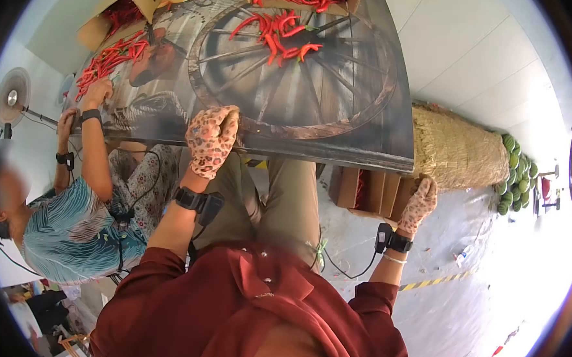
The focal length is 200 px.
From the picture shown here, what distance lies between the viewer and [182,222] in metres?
0.34

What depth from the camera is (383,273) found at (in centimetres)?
37.7

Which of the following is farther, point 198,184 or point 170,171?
point 170,171

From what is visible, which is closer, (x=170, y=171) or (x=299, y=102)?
(x=299, y=102)

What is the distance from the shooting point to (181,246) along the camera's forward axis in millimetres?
328

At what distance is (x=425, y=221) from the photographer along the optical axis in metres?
1.05

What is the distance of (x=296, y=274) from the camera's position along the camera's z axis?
0.26 meters

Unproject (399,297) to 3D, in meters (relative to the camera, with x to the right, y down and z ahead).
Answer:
(0.780, 0.827, 1.028)

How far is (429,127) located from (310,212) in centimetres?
96.7

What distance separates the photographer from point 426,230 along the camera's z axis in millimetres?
1050

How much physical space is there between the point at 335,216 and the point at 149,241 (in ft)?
3.06

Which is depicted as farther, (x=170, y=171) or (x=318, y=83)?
(x=170, y=171)

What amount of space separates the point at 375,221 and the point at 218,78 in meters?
1.05

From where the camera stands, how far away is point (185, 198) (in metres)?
0.33

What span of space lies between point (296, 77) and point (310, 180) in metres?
0.25

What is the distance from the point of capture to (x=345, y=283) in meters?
1.03

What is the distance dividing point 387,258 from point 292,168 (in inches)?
12.57

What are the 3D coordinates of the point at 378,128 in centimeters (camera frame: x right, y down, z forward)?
(18.2, -9.7, 35.5)

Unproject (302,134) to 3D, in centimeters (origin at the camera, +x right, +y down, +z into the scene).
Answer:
(3.0, -8.1, 35.5)

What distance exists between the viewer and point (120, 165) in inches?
24.59

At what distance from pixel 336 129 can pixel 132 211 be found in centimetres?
62.1
